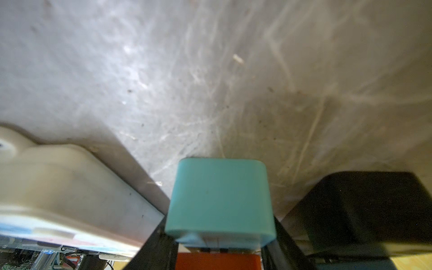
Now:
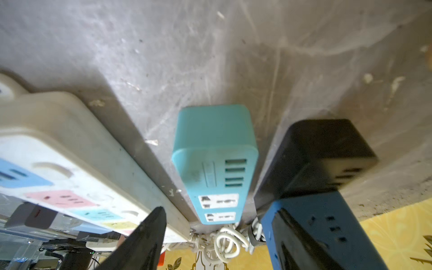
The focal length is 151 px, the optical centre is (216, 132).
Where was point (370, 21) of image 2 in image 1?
out of view
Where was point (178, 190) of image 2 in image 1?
hidden
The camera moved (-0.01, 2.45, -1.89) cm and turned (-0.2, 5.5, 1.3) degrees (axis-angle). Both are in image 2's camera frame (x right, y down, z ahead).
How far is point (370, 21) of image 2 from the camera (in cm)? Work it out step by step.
Same point in image 1: out of view, so can't triangulate
Estimated depth ≈ 6.2 cm
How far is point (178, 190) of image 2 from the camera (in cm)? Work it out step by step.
Same point in image 1: hidden, so can't triangulate
Estimated depth ≈ 18.5 cm
